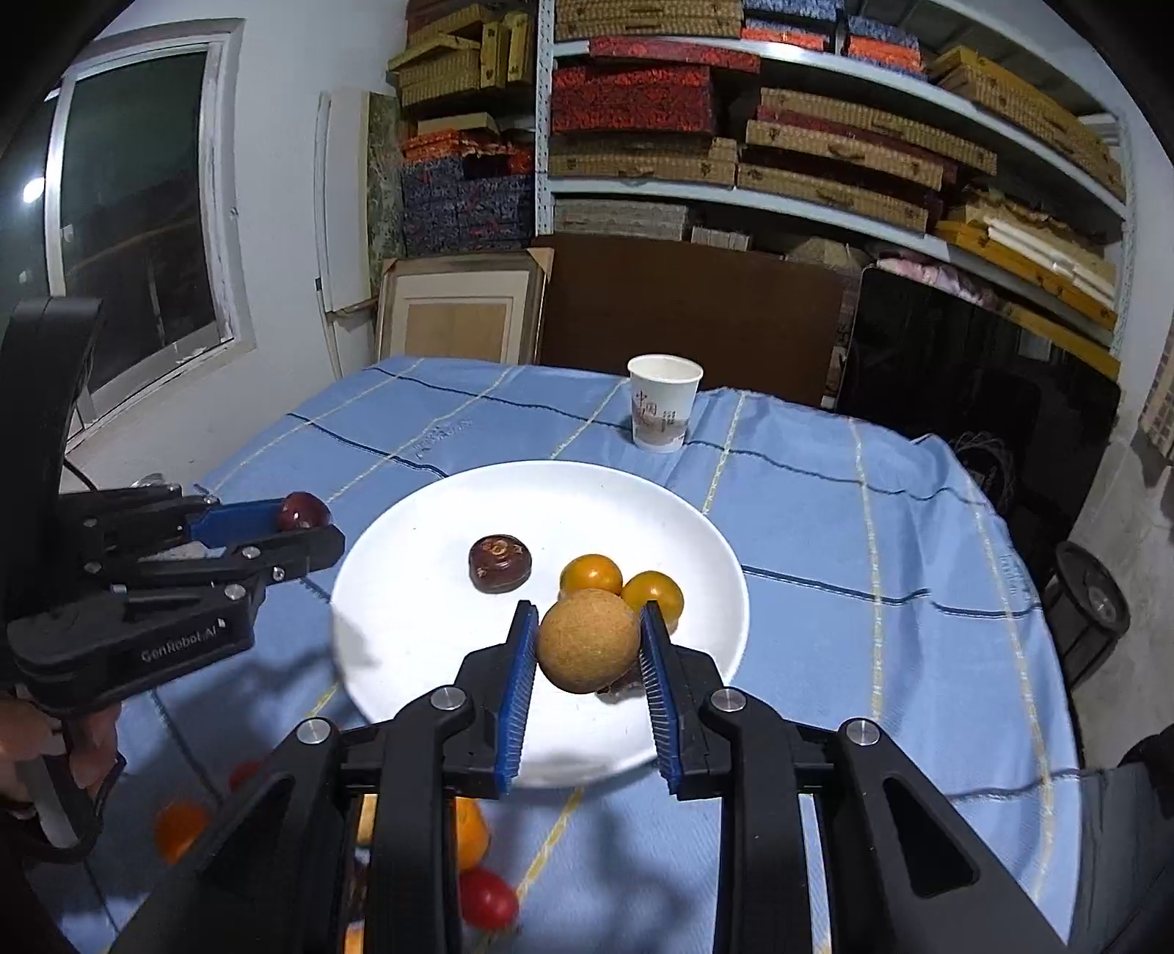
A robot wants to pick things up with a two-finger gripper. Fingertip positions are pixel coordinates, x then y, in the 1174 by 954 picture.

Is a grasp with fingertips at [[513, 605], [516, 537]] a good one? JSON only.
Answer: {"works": true}

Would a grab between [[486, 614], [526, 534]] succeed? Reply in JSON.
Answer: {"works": true}

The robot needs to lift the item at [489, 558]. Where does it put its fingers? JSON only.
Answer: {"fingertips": [[455, 578], [547, 561]]}

